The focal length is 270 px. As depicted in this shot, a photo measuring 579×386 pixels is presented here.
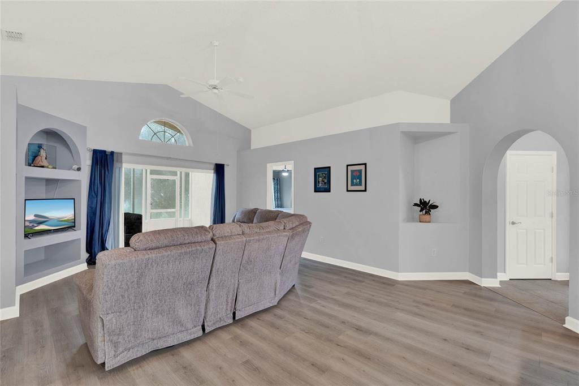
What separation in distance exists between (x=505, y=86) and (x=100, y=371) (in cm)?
512

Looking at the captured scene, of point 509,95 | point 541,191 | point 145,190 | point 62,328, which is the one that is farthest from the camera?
point 145,190

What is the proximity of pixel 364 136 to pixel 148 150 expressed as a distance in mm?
4308

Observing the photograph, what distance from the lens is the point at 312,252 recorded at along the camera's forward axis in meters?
5.56

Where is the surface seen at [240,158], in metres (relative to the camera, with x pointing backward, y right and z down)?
(-7.21, -1.29, -0.92)

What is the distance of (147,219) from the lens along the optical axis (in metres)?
7.36

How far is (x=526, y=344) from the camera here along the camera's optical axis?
240 cm

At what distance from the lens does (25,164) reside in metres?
3.96

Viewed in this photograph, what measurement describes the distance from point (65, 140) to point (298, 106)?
414 centimetres

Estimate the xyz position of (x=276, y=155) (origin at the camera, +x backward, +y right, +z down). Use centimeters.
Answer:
(-633, -31, -86)

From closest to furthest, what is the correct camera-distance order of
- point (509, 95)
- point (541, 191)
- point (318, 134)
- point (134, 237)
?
1. point (134, 237)
2. point (509, 95)
3. point (541, 191)
4. point (318, 134)

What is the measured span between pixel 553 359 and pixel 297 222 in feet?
8.31

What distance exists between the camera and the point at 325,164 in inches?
211

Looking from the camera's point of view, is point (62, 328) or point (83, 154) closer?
point (62, 328)

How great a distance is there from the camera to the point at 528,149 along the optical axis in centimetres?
428

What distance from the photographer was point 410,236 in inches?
167

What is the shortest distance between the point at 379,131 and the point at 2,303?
17.0 feet

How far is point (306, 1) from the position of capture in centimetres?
294

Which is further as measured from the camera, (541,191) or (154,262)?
(541,191)

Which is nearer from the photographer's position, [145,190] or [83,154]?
[83,154]

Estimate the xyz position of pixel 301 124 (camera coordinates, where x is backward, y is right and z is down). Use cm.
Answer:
(-602, 25, -151)

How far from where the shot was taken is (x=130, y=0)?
2.90 meters

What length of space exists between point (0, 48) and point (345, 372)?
523 cm
